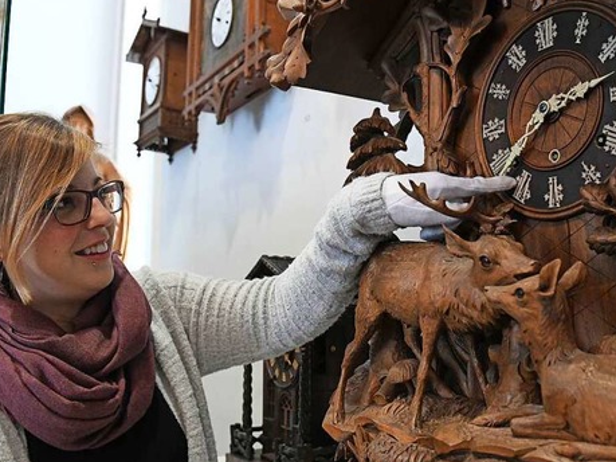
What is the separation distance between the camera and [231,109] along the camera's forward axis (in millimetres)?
2263

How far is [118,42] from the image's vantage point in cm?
327

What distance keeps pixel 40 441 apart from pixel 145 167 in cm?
231

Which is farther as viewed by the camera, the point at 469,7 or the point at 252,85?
the point at 252,85

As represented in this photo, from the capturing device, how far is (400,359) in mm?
863

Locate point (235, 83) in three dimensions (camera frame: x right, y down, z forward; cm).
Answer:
(-20, -41, 202)

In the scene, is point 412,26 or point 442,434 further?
point 412,26

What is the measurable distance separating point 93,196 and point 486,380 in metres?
0.52

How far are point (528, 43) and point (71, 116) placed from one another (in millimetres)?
1228

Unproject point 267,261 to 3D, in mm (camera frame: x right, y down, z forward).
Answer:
(-80, 61, 1473)

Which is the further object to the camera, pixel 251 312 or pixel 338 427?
pixel 251 312

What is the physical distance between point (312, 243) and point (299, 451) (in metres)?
0.60

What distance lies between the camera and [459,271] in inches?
28.8

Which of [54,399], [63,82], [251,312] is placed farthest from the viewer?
[63,82]

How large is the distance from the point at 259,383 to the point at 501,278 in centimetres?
150

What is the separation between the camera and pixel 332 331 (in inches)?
57.6

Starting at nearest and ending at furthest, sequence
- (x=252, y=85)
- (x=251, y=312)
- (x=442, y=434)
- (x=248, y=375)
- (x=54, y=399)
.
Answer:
(x=442, y=434)
(x=54, y=399)
(x=251, y=312)
(x=248, y=375)
(x=252, y=85)

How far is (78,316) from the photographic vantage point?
3.16ft

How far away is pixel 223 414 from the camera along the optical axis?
7.36 feet

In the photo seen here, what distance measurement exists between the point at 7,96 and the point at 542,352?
9.20 feet

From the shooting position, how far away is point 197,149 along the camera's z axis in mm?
2573

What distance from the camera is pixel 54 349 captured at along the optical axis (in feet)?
2.90

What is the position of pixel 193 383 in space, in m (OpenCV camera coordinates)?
(-0.16, 0.21, 1.02)
